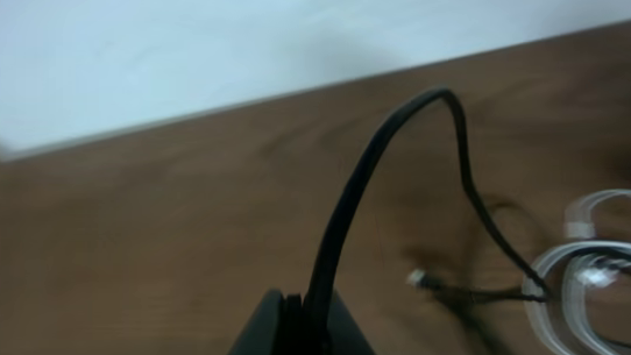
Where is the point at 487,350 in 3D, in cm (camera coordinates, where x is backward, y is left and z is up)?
(-38.1, -17.1, -17.3)

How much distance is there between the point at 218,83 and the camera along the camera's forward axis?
56.7 cm

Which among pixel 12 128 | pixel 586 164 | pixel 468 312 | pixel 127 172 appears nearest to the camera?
pixel 468 312

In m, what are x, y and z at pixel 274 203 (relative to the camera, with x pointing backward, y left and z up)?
(-0.516, 0.057, -0.035)

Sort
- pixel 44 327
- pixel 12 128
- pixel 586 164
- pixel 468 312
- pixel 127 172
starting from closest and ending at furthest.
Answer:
pixel 468 312 → pixel 586 164 → pixel 44 327 → pixel 127 172 → pixel 12 128

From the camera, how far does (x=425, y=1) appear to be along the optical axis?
0.454 m

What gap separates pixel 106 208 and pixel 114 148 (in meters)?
0.117

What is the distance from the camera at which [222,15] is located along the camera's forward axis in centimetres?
46.2

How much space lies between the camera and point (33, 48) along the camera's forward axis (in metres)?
0.496

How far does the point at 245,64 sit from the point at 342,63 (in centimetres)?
13.9

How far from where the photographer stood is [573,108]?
475 mm

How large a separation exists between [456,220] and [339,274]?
15.1 cm

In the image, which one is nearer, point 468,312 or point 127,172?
point 468,312

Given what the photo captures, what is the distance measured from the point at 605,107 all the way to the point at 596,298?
23.3 centimetres

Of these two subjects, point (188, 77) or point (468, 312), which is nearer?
point (468, 312)

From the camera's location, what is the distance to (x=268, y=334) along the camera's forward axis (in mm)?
69

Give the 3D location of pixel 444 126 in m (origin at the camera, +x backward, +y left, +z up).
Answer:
(-0.507, -0.170, 0.068)

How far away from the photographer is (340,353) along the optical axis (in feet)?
0.209

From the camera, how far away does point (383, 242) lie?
45.6 centimetres

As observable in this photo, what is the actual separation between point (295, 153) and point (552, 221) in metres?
0.326

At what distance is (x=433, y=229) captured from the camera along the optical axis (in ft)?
1.473

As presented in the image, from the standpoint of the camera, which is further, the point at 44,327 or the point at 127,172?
the point at 127,172

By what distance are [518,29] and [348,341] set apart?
21.51 inches
